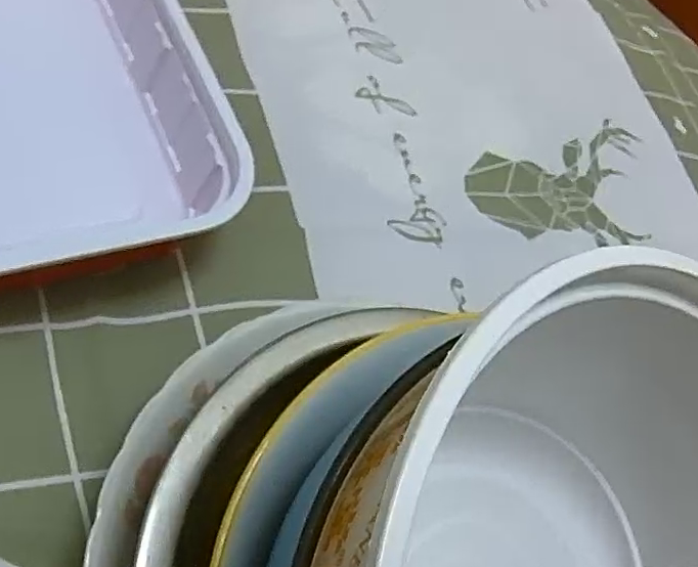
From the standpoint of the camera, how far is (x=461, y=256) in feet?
1.00

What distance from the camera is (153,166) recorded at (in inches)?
9.86

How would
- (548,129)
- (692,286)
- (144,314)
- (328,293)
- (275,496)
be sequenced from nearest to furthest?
(275,496) → (692,286) → (144,314) → (328,293) → (548,129)

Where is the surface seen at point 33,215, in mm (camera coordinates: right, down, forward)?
(-95, -23, 220)

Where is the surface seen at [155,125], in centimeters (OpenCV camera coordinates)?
(-6.6, -5.7, 26.0)

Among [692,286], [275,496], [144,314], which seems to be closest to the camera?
[275,496]

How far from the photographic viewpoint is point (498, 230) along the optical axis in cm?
32.3

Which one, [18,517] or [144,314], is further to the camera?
[144,314]

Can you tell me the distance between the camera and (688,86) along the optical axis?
1.709ft

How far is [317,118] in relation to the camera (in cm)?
30.5

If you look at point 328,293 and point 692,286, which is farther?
point 328,293

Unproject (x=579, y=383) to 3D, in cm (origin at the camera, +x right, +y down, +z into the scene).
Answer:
(6.1, 2.4, 19.4)

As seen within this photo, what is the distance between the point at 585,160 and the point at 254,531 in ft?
1.02

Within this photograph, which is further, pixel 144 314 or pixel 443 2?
pixel 443 2

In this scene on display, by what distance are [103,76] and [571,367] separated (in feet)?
0.61

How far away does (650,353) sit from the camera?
0.625ft

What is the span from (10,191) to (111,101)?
2.15 inches

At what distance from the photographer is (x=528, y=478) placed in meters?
0.20

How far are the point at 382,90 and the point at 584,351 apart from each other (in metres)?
0.18

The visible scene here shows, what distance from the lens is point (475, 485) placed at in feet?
0.62

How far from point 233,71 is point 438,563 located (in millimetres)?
204

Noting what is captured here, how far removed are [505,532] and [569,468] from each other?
0.03m

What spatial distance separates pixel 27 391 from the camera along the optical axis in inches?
7.71
